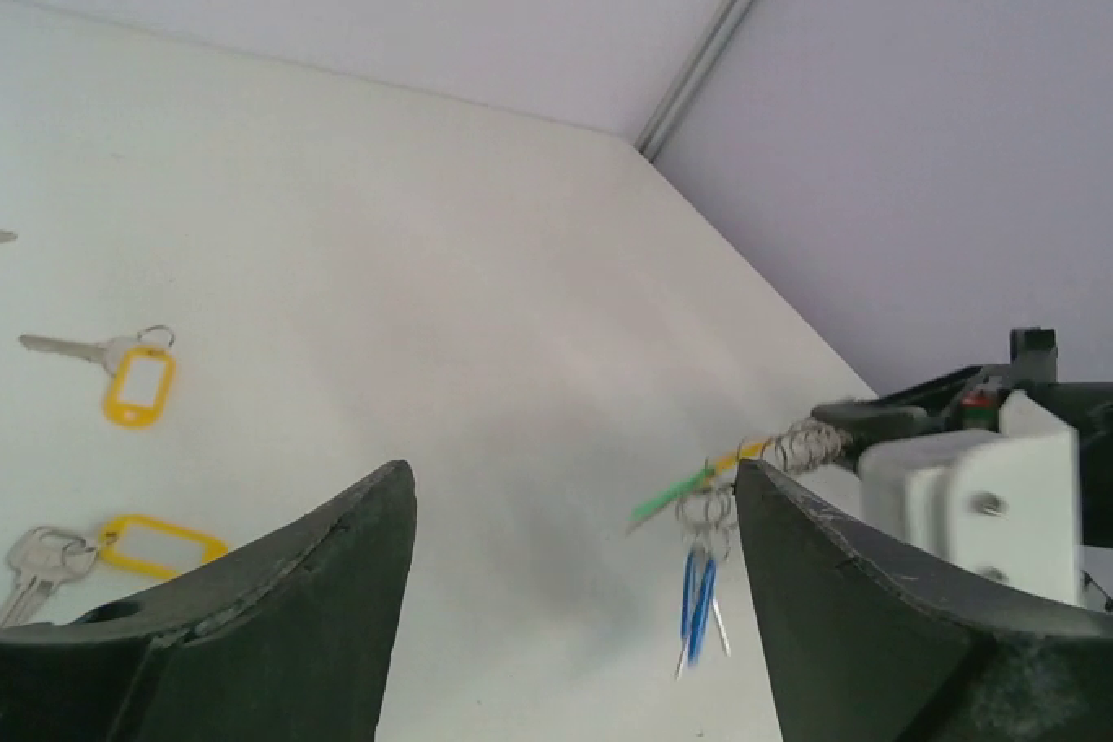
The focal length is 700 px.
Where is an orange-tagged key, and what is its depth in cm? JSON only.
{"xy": [135, 397], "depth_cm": 31.8}
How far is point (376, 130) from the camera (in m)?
0.611
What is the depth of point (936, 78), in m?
0.749
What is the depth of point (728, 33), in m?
0.893
